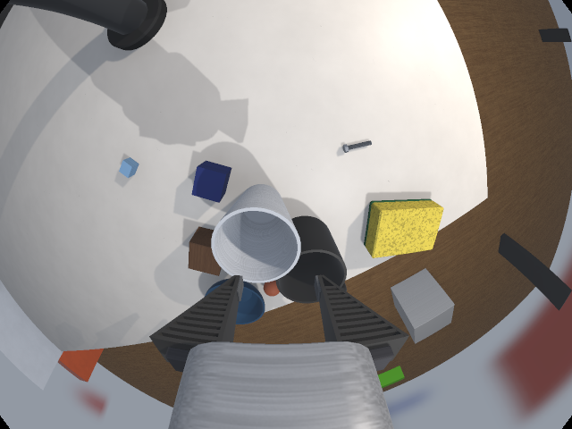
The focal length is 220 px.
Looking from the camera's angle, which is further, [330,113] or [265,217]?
[265,217]

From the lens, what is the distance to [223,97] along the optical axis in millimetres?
224

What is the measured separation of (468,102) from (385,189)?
0.216 m

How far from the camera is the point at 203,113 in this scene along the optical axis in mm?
230

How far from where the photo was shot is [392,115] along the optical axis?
0.790 feet

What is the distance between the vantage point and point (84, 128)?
21.3 centimetres

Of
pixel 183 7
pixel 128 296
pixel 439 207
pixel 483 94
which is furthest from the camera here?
pixel 483 94

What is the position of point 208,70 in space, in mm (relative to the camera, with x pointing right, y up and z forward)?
(-92, 171, 208)

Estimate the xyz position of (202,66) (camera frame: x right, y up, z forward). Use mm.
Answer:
(-100, 177, 205)

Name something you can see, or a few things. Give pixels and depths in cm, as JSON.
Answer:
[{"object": "bolt", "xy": [356, 146], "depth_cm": 25.0}, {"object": "ball", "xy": [271, 289], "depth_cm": 31.5}, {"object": "mug", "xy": [313, 262], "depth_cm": 32.0}, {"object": "sponge", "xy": [401, 226], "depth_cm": 26.8}, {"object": "cup", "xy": [256, 237], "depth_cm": 26.3}, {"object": "cube", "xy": [211, 180], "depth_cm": 23.1}]

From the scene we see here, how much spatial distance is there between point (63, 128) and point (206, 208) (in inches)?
12.08

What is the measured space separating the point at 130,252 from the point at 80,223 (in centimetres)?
12.7

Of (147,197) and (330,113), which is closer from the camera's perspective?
(330,113)

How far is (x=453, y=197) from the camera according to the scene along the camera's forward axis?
29.5 centimetres

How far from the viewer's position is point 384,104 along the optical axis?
234 millimetres

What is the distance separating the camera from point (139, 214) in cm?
27.9

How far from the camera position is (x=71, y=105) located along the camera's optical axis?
0.192 m

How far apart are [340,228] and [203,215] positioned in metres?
0.195
